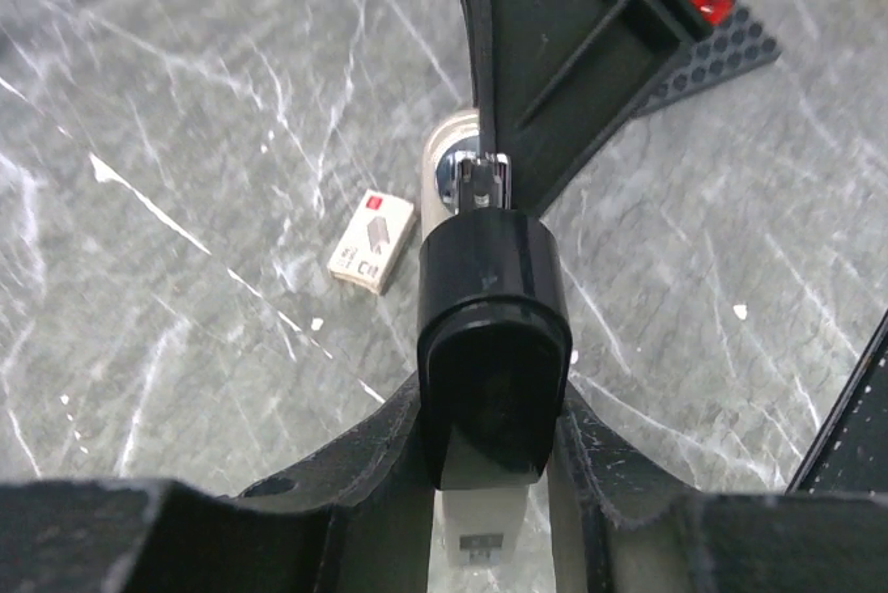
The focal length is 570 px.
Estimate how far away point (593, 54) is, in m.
0.17
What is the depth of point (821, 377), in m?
0.33
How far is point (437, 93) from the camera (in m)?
0.37
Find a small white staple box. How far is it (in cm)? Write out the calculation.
Pixel: (370, 245)
Endpoints: (352, 281), (395, 196)
Apparent span = √((395 − 352)² + (281 − 196)²) = 95 px
Physical span ≈ 5.5 cm
Distance = focal length × physical span ÷ apparent span = 570 × 5.5 ÷ 95 = 33.0 cm
